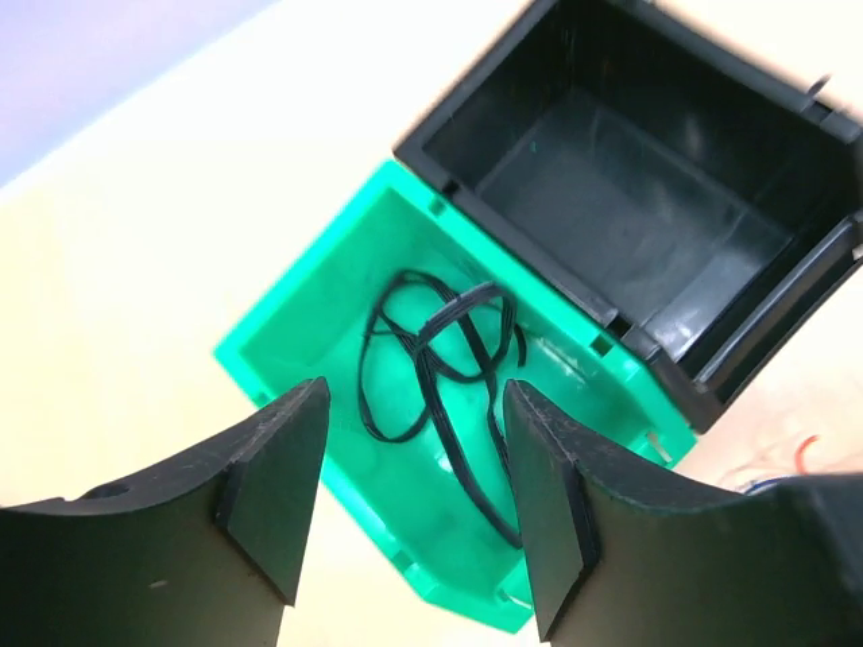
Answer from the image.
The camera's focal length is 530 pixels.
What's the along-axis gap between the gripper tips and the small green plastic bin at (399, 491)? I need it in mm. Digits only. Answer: 14
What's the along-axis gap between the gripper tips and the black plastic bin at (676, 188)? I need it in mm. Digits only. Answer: 150
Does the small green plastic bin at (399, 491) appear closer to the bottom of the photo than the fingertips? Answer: yes
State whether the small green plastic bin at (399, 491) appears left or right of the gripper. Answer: left
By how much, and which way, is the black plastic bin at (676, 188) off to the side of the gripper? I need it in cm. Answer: right 13.3
